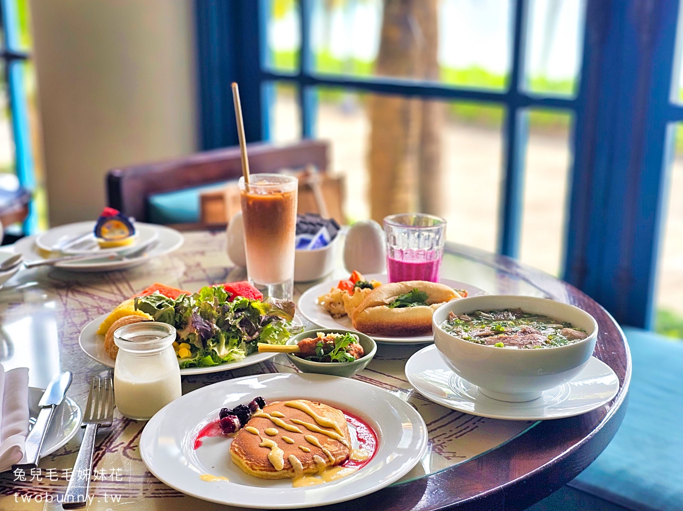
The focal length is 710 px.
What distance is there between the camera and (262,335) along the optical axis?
115 centimetres

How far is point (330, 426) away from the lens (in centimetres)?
90

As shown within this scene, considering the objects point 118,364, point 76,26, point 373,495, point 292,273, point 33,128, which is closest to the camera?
point 373,495

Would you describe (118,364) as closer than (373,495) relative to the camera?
No

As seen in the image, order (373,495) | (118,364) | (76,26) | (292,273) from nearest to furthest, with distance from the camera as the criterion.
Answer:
(373,495)
(118,364)
(292,273)
(76,26)

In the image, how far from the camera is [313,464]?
84 cm

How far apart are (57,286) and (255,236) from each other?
0.49 meters

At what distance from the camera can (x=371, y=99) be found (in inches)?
132

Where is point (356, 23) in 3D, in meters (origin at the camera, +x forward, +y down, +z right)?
(3.36, -1.11, 0.07)

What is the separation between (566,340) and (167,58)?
10.5ft

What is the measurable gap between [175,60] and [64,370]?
2.92 metres

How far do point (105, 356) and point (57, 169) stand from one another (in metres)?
2.92

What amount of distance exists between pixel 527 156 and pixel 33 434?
237 cm

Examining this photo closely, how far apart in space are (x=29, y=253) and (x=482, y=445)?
4.06 ft

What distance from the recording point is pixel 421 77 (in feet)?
10.3

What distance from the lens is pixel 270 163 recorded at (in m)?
3.08

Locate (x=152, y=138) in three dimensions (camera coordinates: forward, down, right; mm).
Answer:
(3742, -622, -1003)

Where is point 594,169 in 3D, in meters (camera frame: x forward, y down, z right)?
(2.54, -0.31, 0.91)

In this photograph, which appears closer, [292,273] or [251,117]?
[292,273]

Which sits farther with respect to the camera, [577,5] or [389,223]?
[577,5]

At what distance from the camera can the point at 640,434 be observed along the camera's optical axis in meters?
1.66

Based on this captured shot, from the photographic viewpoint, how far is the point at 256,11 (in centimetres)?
369

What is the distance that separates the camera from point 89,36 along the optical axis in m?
3.47
